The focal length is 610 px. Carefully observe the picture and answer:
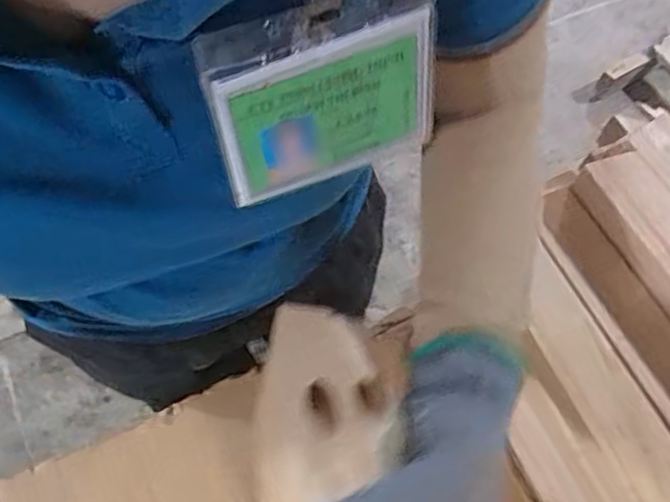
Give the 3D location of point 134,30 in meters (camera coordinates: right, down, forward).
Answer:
(-0.074, -0.081, 0.226)

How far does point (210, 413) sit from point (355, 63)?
421 millimetres

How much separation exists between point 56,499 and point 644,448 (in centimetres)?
48.7

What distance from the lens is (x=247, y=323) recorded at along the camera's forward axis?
476 millimetres

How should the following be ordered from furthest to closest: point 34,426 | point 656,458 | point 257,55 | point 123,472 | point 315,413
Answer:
point 34,426, point 123,472, point 656,458, point 315,413, point 257,55

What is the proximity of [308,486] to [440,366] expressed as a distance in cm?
9.8

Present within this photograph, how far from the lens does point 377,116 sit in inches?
10.75

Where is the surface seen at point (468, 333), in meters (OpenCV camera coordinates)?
(0.069, 0.043, 0.316)

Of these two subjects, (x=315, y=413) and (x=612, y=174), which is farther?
(x=612, y=174)

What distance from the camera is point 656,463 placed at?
412mm

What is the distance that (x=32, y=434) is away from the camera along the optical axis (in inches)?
48.88

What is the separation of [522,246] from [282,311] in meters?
0.141

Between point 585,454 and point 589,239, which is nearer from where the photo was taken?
point 585,454

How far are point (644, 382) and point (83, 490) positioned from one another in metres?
0.478

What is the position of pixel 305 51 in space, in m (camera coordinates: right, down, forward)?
(-0.012, -0.077, 0.237)

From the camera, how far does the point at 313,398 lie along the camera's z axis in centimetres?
29.2

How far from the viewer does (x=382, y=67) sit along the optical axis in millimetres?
257

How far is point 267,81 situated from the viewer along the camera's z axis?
240 mm

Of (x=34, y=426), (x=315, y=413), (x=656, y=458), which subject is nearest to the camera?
(x=315, y=413)

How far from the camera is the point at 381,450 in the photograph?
281 mm

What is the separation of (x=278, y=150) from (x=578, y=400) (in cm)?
30.0

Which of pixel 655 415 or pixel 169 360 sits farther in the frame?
pixel 169 360

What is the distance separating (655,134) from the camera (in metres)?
0.507
